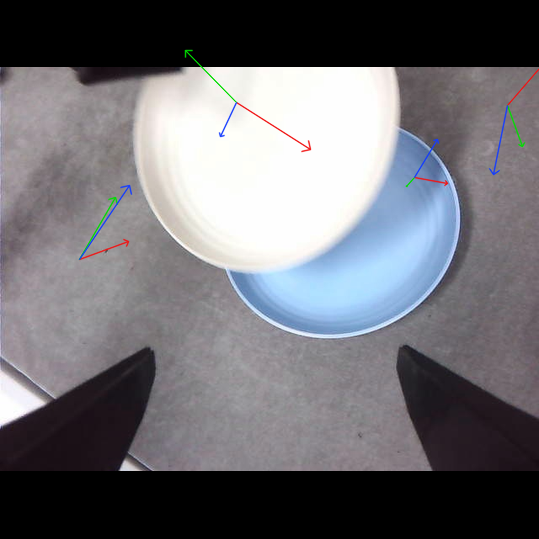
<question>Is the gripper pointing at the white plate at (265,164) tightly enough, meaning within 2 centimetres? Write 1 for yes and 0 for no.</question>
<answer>0</answer>
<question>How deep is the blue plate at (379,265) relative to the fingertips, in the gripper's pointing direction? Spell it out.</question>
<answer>Nineteen centimetres.</answer>
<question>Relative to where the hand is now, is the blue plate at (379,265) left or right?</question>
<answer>Right.</answer>
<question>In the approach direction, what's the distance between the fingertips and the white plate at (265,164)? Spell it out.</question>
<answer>Eighteen centimetres.</answer>
